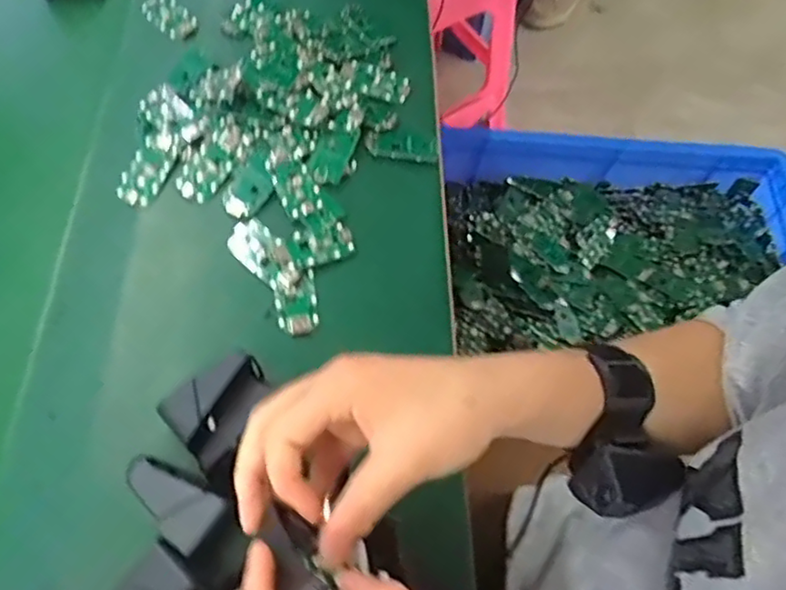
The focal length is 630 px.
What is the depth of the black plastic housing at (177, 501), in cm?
36.4
